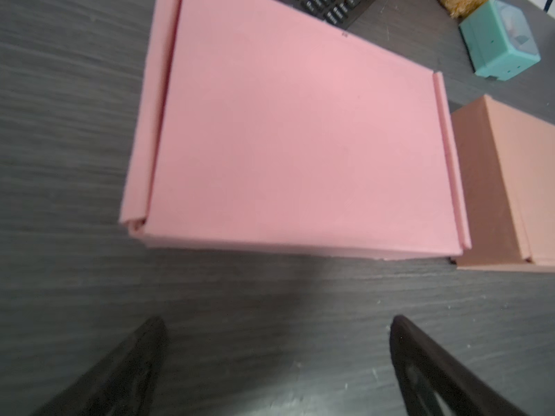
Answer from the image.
- the surface at column 49, row 90 to the surface at column 136, row 393 dist (cm): 12.3
- the surface at column 49, row 90 vs the surface at column 222, row 158 closest: surface at column 222, row 158
- depth to the surface at column 200, row 77 (cm): 8.3
- further back: the surface at column 10, row 405 or the surface at column 352, row 317: surface at column 352, row 317
